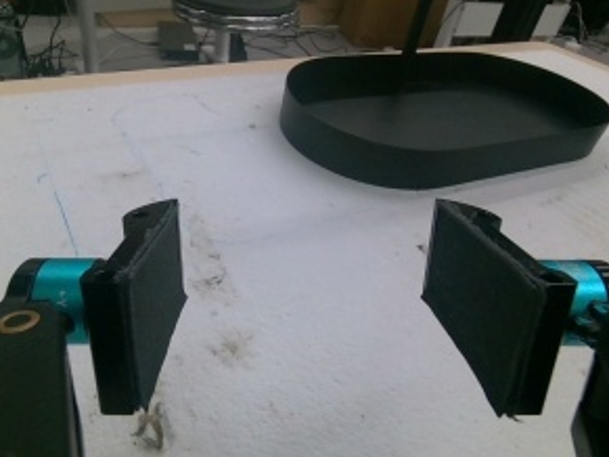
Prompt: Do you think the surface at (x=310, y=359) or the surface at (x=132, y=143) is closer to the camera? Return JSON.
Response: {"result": "surface at (x=310, y=359)"}

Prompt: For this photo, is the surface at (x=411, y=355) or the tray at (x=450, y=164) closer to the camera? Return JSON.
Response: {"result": "surface at (x=411, y=355)"}

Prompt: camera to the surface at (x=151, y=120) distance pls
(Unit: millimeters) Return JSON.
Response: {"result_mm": 322}

